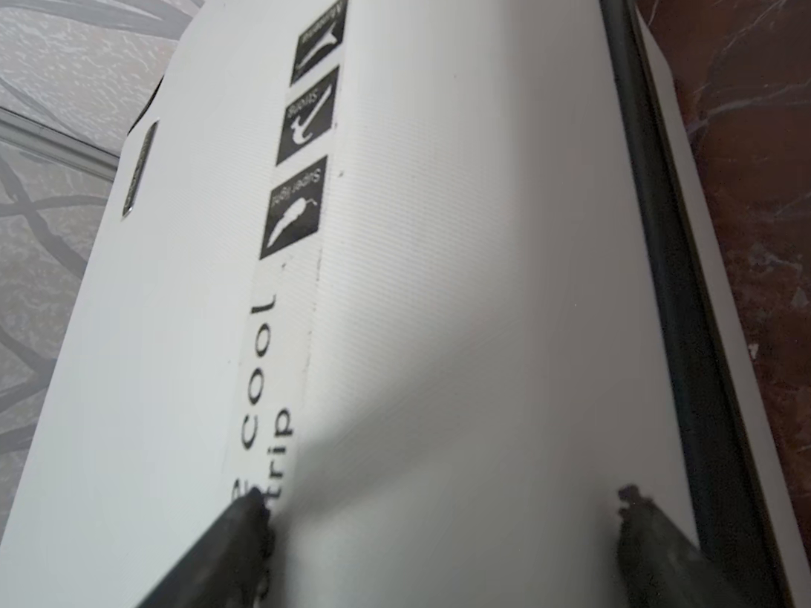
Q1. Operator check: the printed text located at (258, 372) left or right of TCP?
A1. Left

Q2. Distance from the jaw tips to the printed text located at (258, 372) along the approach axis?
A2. Roughly 31mm

